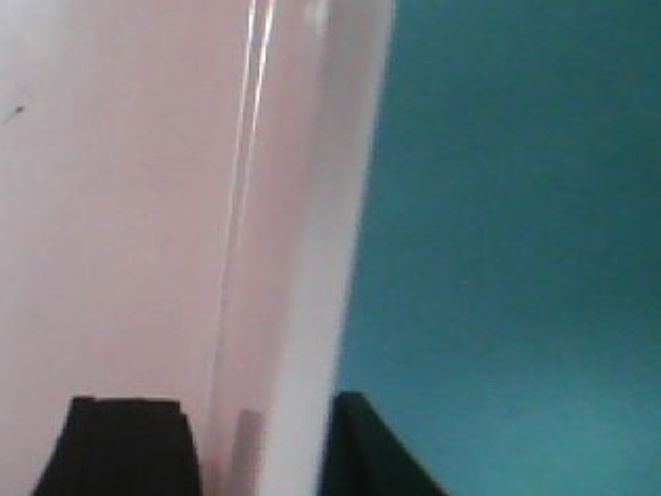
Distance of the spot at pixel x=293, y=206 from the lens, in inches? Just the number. 6.0
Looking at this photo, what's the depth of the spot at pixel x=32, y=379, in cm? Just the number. 17.2
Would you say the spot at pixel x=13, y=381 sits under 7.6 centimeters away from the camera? Nope.
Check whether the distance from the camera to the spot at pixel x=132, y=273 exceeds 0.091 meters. Yep.
